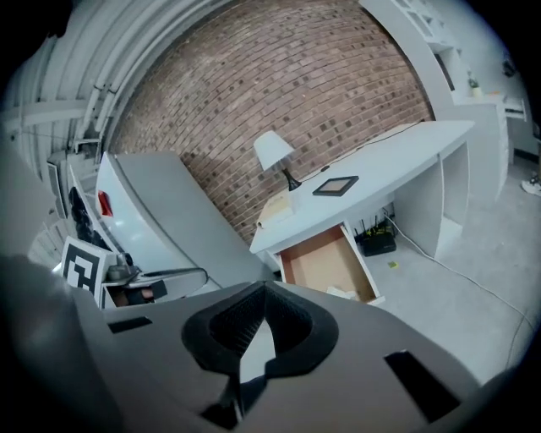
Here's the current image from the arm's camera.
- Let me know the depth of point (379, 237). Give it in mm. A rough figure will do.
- Maybe 833 mm.
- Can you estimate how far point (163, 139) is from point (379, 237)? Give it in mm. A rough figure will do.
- Around 1982 mm, point to point.
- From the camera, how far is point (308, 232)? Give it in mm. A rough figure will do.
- Looks like 435 mm.
